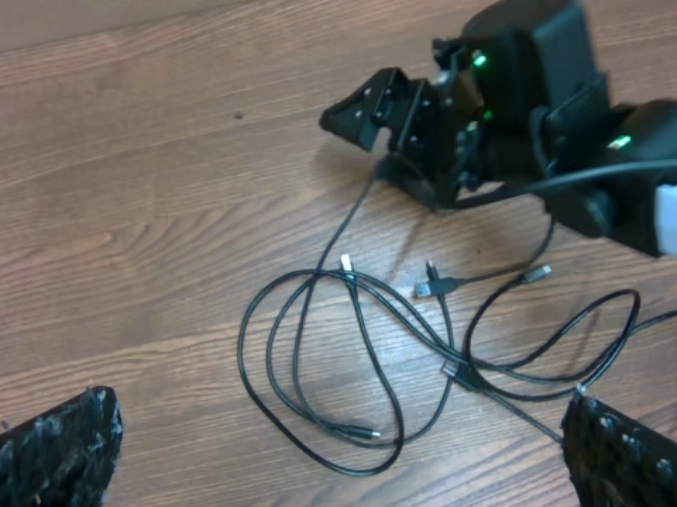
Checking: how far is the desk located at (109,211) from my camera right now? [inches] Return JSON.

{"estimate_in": 19.3}

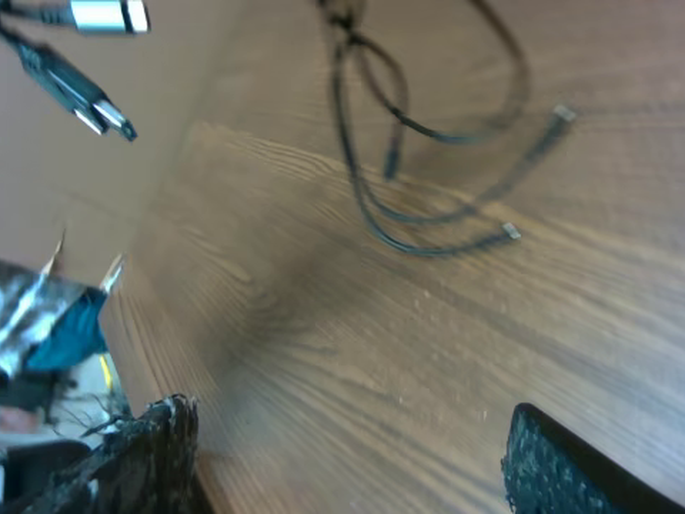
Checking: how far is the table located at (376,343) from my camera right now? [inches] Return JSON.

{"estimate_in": 14.8}

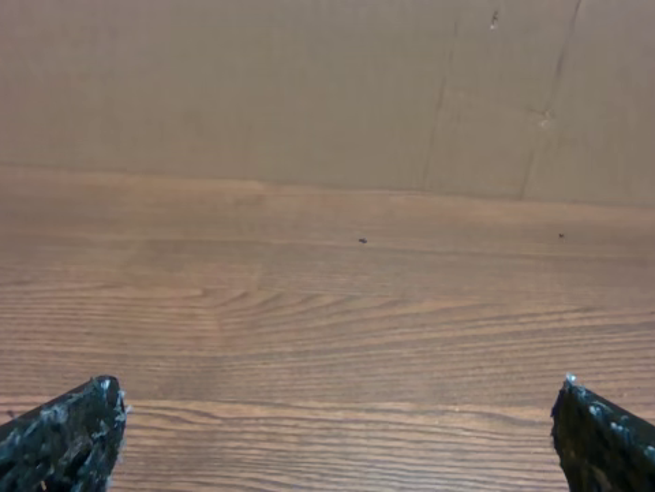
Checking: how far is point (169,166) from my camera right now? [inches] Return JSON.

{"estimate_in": 24.3}

